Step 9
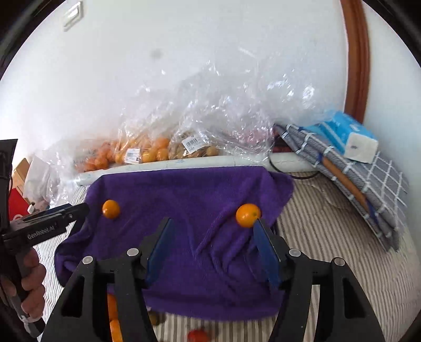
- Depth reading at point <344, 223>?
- 183 millimetres
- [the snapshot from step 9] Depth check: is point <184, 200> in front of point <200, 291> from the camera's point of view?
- No
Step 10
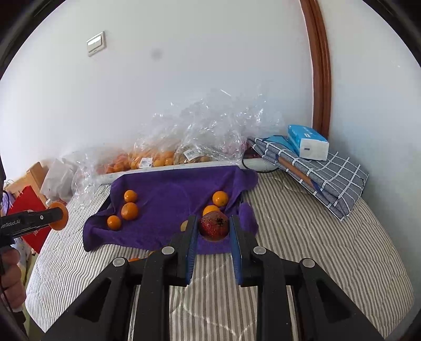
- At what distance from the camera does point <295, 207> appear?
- 301 millimetres
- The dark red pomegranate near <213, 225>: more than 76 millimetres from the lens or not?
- Yes
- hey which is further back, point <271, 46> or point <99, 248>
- Point <271, 46>
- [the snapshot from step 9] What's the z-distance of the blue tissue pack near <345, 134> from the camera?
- 221 millimetres
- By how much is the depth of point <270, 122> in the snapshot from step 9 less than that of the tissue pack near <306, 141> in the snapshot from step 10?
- 113 millimetres
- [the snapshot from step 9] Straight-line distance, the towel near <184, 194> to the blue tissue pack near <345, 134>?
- 317 millimetres
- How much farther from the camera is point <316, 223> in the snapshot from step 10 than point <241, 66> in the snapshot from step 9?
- 48 millimetres
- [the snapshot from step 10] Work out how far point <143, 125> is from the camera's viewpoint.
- 513 millimetres
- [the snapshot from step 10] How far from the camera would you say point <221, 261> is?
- 233 millimetres
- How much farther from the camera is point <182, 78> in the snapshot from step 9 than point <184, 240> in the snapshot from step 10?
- 247 millimetres
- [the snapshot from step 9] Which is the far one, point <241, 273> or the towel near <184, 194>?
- The towel near <184, 194>
